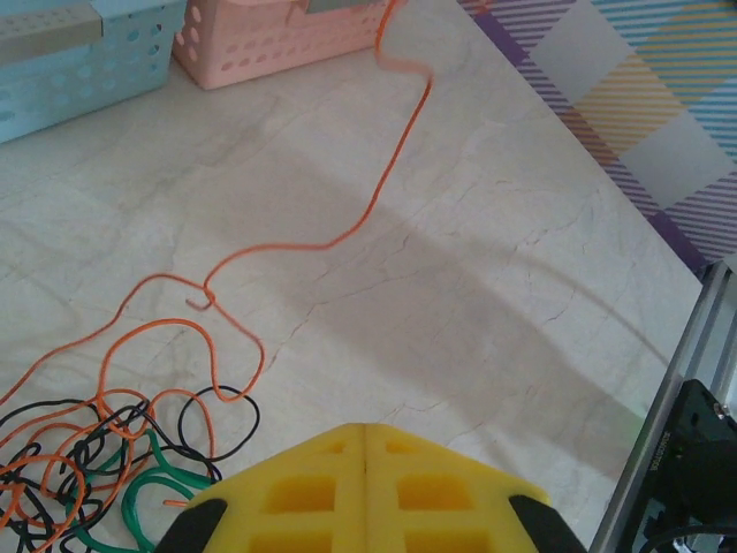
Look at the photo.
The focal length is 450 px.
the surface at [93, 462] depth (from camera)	0.210 meters
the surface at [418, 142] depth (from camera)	0.399 meters
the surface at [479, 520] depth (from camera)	0.058 meters
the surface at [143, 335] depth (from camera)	0.242 meters
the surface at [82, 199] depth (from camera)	0.256 meters
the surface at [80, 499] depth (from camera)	0.192 meters
